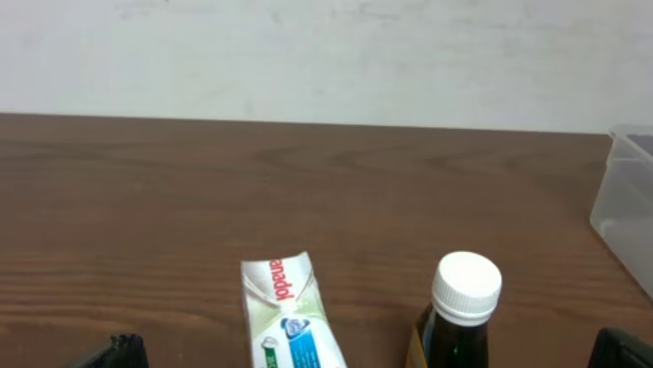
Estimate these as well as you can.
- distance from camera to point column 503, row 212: 45.4 cm
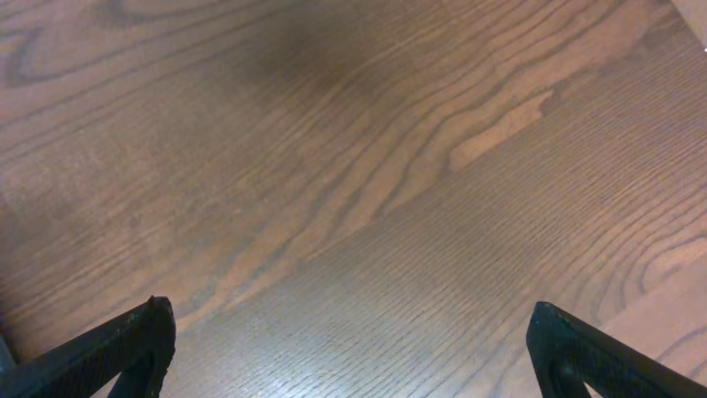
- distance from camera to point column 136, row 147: 29.8 cm
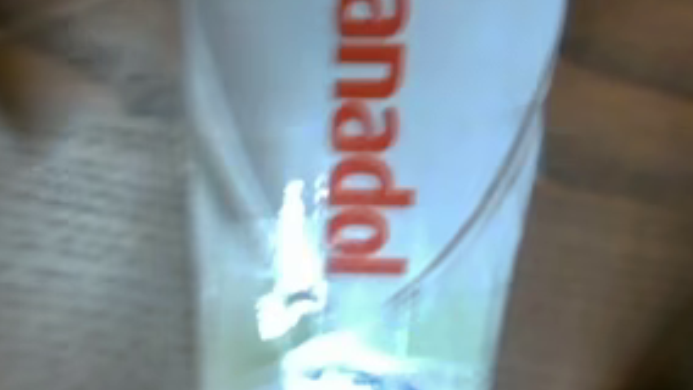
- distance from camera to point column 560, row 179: 14.9 cm
